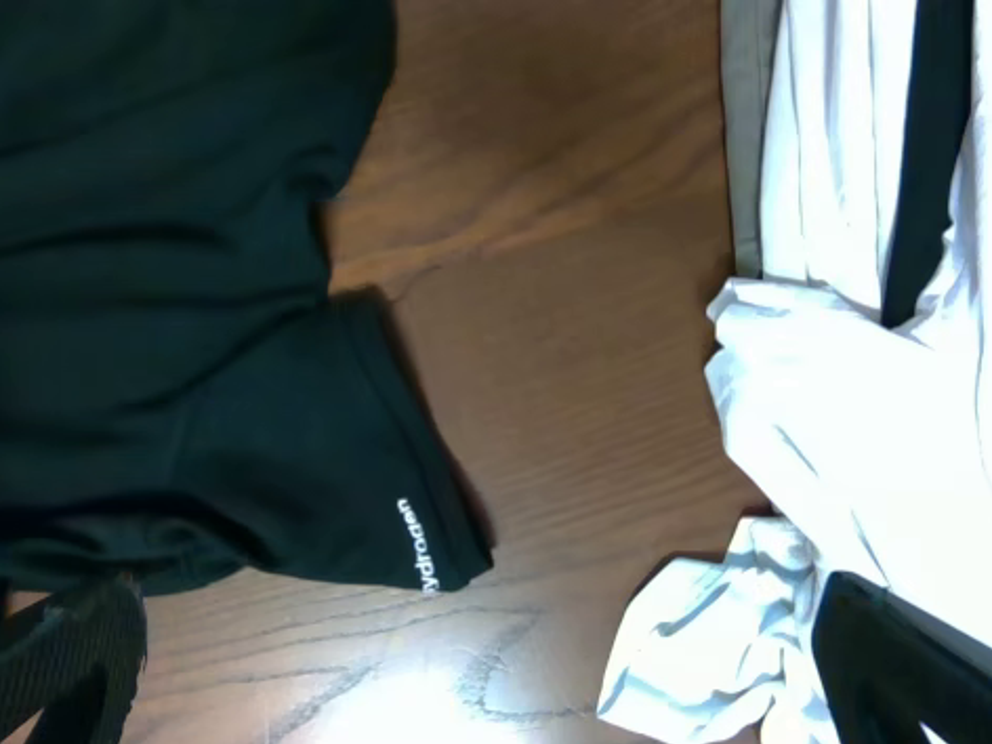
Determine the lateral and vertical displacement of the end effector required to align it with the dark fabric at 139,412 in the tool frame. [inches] left 6.9 in / down 3.6 in
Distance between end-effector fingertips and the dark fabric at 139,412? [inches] 12.1 in
